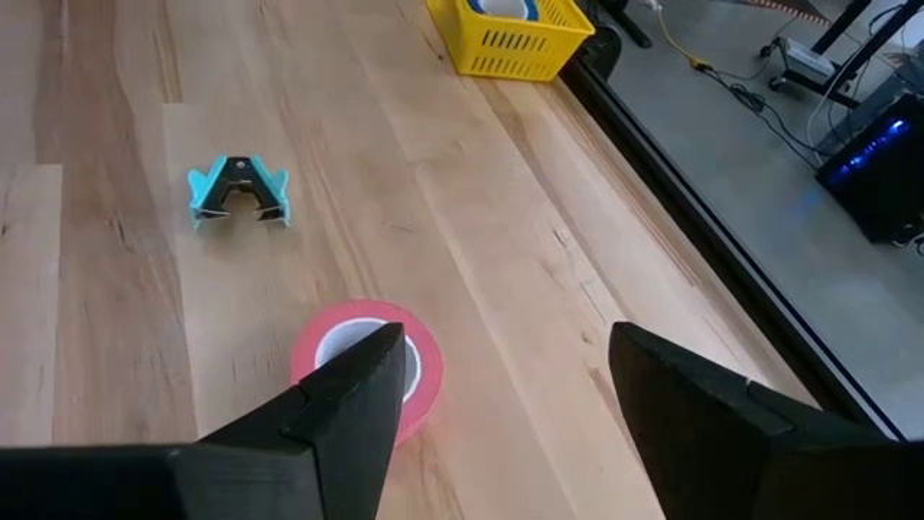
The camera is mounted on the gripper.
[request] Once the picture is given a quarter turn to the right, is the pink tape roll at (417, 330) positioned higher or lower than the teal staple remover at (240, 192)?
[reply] lower
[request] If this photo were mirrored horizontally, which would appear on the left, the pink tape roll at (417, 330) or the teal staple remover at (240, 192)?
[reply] the pink tape roll
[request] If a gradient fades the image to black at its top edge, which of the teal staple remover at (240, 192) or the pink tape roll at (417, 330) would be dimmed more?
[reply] the teal staple remover
